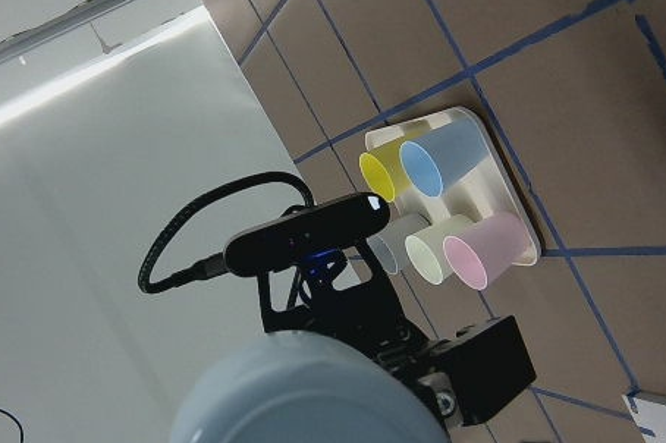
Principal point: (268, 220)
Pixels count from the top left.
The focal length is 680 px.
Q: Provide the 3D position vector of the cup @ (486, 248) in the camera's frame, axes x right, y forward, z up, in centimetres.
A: (25.9, 81.2, -3.4)
